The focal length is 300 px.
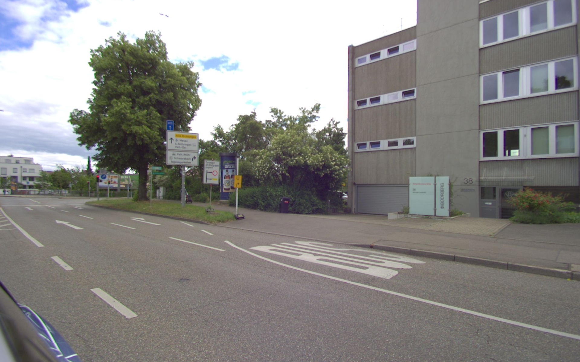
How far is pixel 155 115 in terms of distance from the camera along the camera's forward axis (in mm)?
23383

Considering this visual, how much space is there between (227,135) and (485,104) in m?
23.7

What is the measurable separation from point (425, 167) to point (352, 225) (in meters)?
10.5

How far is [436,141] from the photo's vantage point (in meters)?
19.1

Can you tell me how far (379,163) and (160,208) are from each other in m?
15.9

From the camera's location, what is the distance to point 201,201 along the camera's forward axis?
28.2m

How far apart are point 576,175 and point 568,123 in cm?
251

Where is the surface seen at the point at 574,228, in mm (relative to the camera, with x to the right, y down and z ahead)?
(9836, 1611, 10270)

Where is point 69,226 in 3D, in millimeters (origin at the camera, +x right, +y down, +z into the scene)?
(-8873, 1871, 12388)

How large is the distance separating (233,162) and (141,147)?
787 cm

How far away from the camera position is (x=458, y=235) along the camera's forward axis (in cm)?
891

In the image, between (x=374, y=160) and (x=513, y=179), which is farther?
(x=374, y=160)

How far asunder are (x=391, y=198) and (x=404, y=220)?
870cm

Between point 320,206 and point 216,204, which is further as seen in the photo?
point 216,204

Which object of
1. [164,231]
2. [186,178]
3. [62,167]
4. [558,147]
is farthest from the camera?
[62,167]

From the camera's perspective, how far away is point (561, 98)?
50.2 ft

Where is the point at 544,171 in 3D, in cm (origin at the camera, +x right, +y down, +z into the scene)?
(1349, -43, 1570)

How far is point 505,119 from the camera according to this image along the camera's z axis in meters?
16.8

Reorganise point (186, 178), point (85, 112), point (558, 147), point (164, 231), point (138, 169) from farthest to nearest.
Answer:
point (186, 178)
point (138, 169)
point (85, 112)
point (558, 147)
point (164, 231)

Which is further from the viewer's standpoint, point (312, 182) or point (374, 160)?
point (374, 160)

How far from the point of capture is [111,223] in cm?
1423

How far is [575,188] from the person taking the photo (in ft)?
48.7

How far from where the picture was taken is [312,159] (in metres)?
18.3
